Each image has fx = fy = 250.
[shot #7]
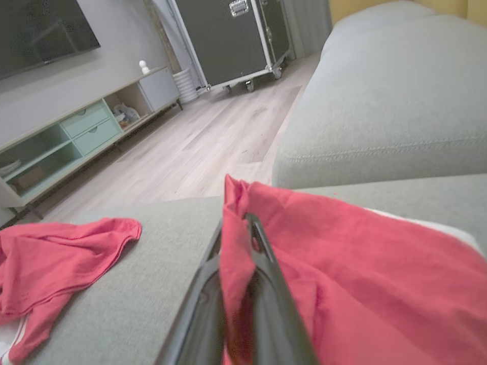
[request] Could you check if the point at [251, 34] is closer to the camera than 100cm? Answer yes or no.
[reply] no
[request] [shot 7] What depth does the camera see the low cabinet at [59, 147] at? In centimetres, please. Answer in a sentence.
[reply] Judging by eye, the low cabinet at [59, 147] is 176cm from the camera.
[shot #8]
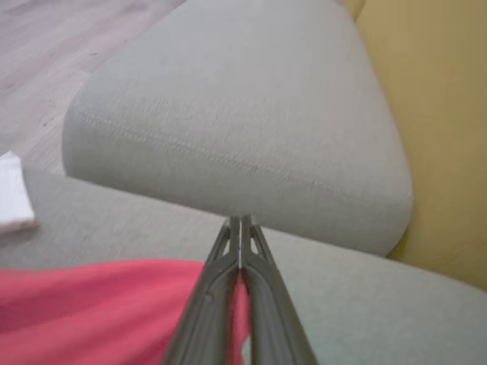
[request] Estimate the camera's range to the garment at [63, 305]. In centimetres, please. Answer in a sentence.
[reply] The estimated depth of the garment at [63, 305] from the camera is 16cm.
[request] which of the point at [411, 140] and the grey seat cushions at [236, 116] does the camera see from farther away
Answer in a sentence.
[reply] Depth comparison of the point at [411, 140] and the grey seat cushions at [236, 116]: the farther is the point at [411, 140].
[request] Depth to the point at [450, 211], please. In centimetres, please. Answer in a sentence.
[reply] Along the camera's viewing axis, the point at [450, 211] is 37cm out.
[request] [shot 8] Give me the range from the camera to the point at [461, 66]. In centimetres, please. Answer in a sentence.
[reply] Seen from the camera, the point at [461, 66] lies at a depth of 43cm.
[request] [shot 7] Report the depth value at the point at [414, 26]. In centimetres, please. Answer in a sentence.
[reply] Relative to the camera, the point at [414, 26] sits at a depth of 100cm.
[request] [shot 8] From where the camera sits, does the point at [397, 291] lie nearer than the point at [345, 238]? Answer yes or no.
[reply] yes
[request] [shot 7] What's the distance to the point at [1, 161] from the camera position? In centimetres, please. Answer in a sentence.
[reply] Looking through the camera, the point at [1, 161] is about 161cm away.
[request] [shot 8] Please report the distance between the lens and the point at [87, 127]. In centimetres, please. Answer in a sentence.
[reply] From the lens, the point at [87, 127] is about 35cm away.
